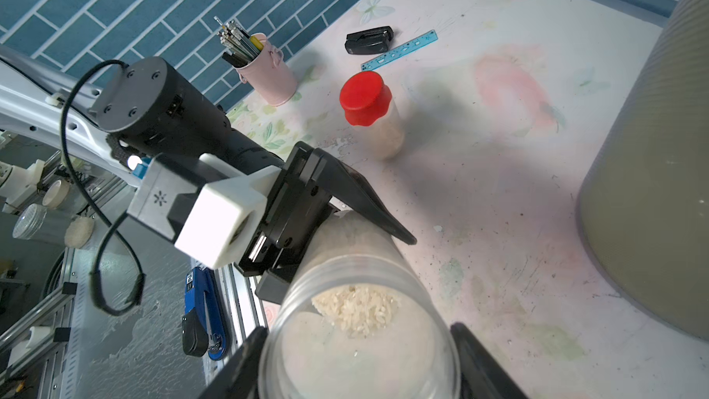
Question: How much more must the gripper move forward for its fingers to be level with the red-capped jar in cm? A rough figure will do.
Answer: 30

Question: How much up or down, in gripper terms, separates the jaws' aim from the red-capped jar in cm? A rough figure will do. Use signs: + is up.
Answer: 3

Question: Left or right: where is the red-capped jar relative to the jaws?
Answer: right

